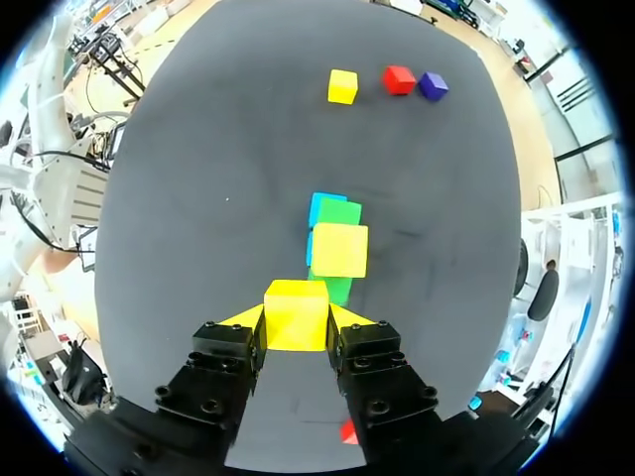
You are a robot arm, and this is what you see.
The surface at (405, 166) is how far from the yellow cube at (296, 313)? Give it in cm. They're about 20.6 cm apart.
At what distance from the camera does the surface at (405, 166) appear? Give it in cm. Depth: 21.3 cm.
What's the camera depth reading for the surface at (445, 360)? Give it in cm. Its depth is about 20.0 cm.
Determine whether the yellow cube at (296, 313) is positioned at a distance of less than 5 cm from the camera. Nope
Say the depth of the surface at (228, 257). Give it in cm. Roughly 20.5 cm from the viewpoint.
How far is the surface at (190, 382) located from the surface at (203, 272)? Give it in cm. 17.0 cm
